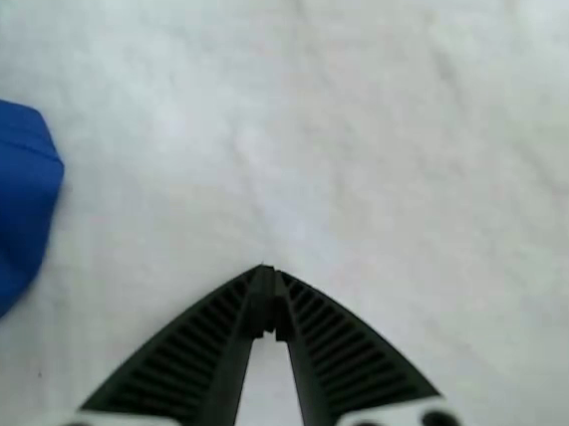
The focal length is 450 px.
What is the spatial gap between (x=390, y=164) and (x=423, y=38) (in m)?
0.032

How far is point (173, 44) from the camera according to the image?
11.6cm

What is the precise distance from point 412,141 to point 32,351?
12.2 centimetres

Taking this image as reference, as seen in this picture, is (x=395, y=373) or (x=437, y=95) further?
(x=437, y=95)

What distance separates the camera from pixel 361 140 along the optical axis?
4.60 inches

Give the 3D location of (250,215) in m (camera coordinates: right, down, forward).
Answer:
(-0.009, 0.001, 0.122)

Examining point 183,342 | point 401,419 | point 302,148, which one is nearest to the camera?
point 401,419

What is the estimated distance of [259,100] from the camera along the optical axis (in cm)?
11.7

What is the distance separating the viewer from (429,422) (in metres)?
0.077

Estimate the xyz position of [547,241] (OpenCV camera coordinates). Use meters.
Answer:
(0.070, 0.008, 0.118)

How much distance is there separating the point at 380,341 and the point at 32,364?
102mm

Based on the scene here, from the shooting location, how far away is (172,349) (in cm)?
9.5

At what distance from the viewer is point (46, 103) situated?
0.395ft

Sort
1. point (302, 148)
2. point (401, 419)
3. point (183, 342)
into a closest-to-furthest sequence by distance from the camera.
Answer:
point (401, 419) < point (183, 342) < point (302, 148)

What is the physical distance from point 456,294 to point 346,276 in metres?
0.030

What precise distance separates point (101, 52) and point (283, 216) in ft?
0.207

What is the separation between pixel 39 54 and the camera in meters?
0.118

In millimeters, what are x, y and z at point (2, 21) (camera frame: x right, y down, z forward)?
(-72, -49, 118)

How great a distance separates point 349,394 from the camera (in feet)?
0.277

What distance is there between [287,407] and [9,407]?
0.084m

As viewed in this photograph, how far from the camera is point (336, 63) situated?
11.4cm

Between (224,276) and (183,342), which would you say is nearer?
(183,342)
